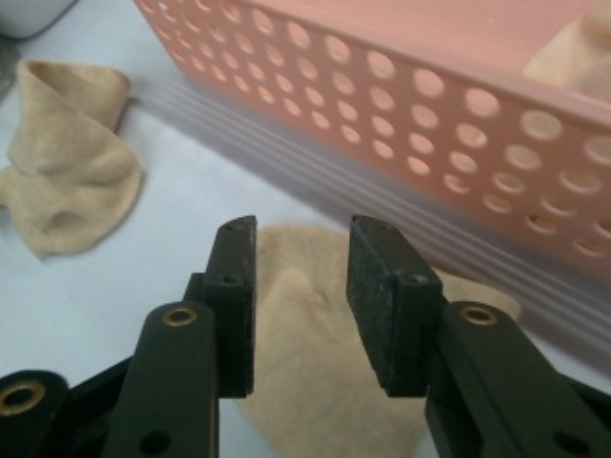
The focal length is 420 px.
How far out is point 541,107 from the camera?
100 millimetres

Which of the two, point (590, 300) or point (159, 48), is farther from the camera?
point (159, 48)

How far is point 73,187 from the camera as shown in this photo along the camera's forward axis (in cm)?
18.9

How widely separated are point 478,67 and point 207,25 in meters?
0.110

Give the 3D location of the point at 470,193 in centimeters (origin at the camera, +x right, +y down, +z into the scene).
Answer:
(5.9, -1.3, 15.5)

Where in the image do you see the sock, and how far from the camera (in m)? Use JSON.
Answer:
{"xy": [316, 323], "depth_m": 0.156}

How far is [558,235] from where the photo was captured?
145 millimetres

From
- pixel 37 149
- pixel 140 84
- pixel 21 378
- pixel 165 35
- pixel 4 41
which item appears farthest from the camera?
pixel 4 41

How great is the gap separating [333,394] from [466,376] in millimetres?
92

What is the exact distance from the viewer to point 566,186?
121mm

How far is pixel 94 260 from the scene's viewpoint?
7.65 inches

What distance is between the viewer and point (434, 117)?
130mm

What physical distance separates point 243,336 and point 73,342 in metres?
0.142

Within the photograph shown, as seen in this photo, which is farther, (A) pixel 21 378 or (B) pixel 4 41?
(B) pixel 4 41

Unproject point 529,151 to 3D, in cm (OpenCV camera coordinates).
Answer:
(6.1, -2.1, 11.8)

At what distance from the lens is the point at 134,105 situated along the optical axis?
0.754ft

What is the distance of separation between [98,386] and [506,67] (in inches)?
8.21

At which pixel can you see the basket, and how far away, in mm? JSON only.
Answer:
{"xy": [459, 123], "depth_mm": 125}

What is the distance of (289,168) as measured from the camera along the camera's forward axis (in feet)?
0.644
